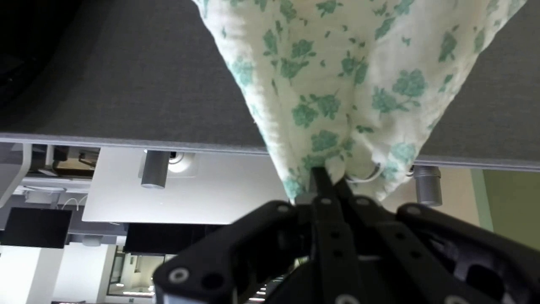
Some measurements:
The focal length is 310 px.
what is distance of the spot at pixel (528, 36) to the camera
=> 23.0in
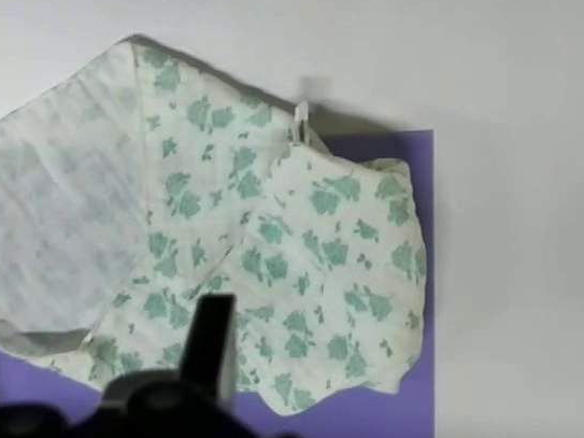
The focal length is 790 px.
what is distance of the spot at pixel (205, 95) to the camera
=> 16.2in
